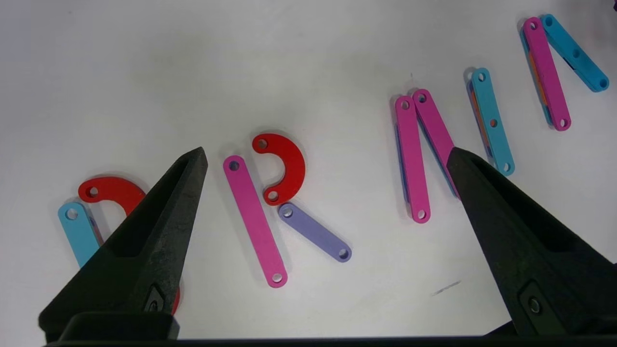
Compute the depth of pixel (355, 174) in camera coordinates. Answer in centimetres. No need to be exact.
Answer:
31 centimetres
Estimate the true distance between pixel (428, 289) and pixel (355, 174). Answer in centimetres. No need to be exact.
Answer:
15 centimetres
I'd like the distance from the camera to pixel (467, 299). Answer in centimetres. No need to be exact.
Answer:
34 centimetres
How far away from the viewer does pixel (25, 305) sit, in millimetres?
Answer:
266 millimetres
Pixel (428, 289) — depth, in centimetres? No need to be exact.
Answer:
33 centimetres
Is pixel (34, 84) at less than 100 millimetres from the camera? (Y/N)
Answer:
N
